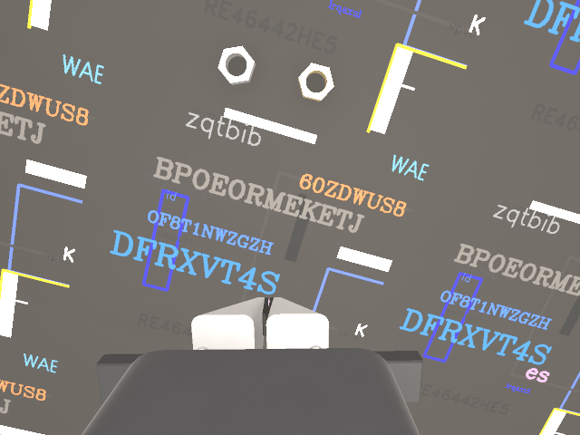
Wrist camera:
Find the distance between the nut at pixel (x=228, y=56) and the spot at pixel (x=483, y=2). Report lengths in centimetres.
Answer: 13.2 centimetres
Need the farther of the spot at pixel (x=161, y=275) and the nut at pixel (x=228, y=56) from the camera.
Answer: the spot at pixel (x=161, y=275)
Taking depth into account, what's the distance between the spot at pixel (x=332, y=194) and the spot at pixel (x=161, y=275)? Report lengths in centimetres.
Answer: 11.2 centimetres
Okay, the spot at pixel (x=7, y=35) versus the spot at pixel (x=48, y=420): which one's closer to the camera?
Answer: the spot at pixel (x=7, y=35)
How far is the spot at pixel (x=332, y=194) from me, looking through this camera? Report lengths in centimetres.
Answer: 20.3 centimetres
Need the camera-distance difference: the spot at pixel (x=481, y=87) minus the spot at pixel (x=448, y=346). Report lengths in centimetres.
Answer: -3.8 centimetres
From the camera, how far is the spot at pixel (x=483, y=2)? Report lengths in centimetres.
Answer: 18.1 centimetres
